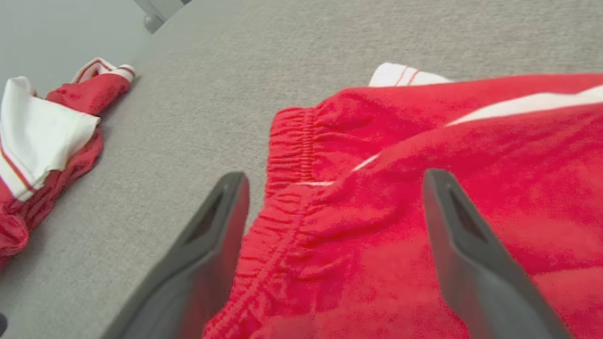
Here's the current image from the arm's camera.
Prompt: Which is farther from the spot the photo was taken from, the spot at (579, 184) or the spot at (229, 93)?
Response: The spot at (229, 93)

Prompt: What is the distance between the camera and the spot at (66, 214)? Roughly is fine.
Response: Roughly 349 millimetres

Prompt: Is it more than 150 millimetres from the camera to the spot at (195, 181)? (yes/no)
Response: Yes

